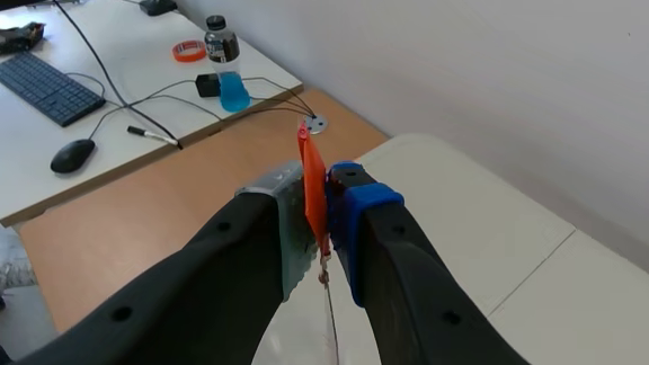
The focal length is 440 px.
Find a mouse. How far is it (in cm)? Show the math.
Position in the image: (71, 156)
Edges: (56, 172), (89, 139)
Span in the image = sqrt((89 - 56)^2 + (172 - 139)^2) = 47 px
Actual span ≈ 9.8 cm
Depth = focal length * actual span / span in the image = 440 * 9.8 / 47 = 91.7 cm
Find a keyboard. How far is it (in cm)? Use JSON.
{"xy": [51, 88], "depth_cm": 109.7}
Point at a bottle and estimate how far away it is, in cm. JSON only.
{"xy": [227, 68], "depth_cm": 100.3}
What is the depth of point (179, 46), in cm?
125.9
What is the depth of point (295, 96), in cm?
111.9
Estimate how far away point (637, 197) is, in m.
0.62
